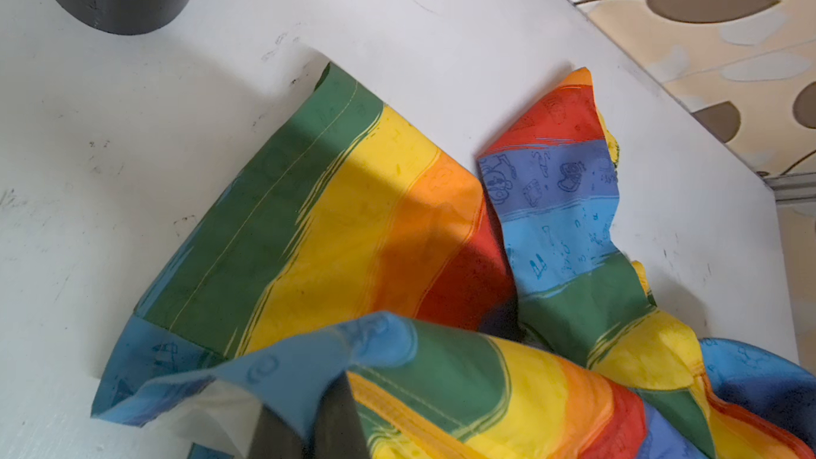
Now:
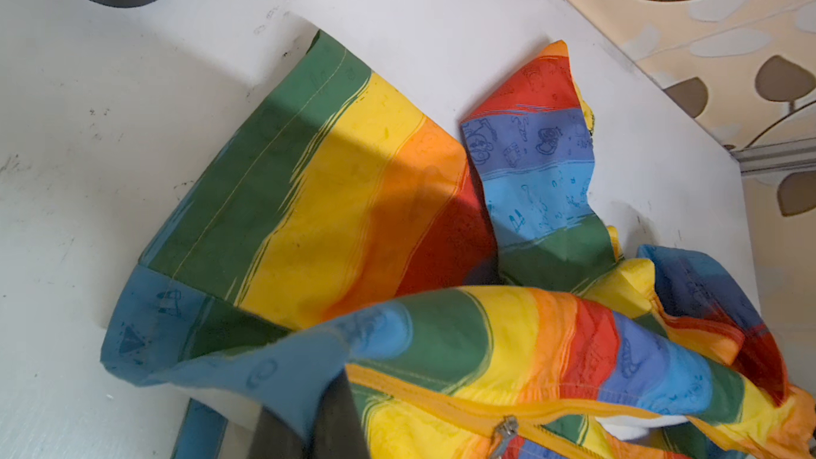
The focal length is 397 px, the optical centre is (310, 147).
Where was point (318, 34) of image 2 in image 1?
[328, 66]
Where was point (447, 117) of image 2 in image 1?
[464, 151]
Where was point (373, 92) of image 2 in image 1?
[384, 128]
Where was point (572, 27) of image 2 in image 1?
[595, 48]
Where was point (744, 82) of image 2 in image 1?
[781, 108]
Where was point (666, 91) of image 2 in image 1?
[695, 114]
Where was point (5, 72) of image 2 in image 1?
[4, 103]
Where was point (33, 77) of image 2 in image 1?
[32, 109]
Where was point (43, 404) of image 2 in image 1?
[30, 455]
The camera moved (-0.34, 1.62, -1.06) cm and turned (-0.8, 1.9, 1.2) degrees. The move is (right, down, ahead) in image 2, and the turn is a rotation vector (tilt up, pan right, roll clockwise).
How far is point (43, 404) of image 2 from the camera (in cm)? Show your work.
Same point in image 1: (30, 455)
Lens distortion: small, but non-square pixels can throw off triangulation
Depth ~ 18.1 cm
